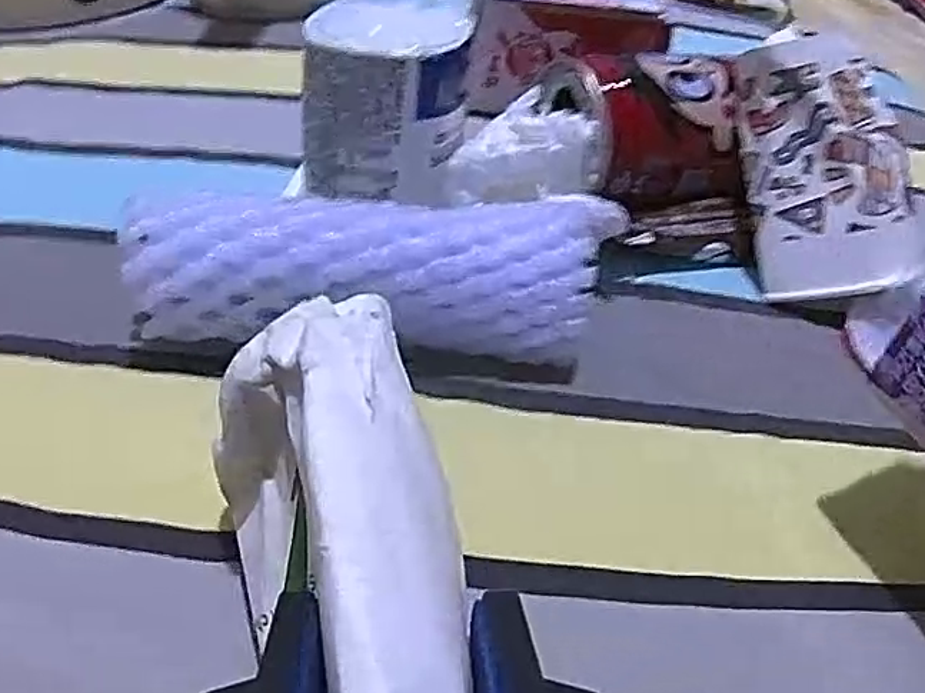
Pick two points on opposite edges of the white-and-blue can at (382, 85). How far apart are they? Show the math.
Real size ≈ 4.2 cm
Edge pixels: (304, 80), (462, 92)
Size in pixels = sqrt((462 - 304)^2 + (92 - 80)^2) = 158 px
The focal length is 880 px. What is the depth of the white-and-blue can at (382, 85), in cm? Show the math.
Depth = focal length * real size / size in pixels = 880 * 4.2 / 158 = 23.4 cm
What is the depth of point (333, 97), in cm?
22.3
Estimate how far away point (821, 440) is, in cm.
20.3
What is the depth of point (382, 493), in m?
0.116
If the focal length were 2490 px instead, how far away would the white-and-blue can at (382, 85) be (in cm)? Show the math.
Depth = focal length * real size / size in pixels = 2490 * 4.2 / 158 = 66.2 cm
